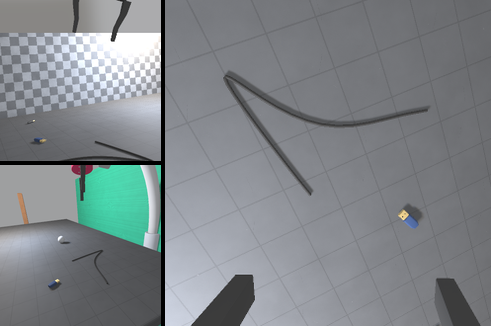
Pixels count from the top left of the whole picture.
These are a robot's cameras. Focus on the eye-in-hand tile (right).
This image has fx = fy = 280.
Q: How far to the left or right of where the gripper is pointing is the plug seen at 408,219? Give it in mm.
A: 68 millimetres to the right
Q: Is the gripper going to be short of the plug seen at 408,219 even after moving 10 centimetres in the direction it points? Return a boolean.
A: True
